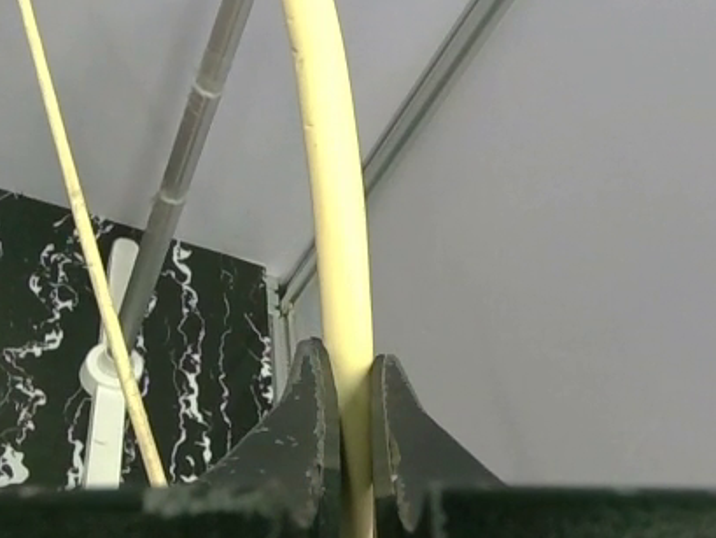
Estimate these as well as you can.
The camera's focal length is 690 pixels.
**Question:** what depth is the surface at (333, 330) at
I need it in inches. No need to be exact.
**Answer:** 5 inches

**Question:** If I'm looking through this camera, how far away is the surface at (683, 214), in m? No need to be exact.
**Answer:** 0.45 metres

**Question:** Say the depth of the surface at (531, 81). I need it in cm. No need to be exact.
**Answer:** 64 centimetres

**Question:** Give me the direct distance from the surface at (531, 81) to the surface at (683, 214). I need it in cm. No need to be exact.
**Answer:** 24 centimetres

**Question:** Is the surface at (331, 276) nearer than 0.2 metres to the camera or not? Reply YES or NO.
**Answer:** YES

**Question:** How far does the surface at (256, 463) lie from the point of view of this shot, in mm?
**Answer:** 84 millimetres

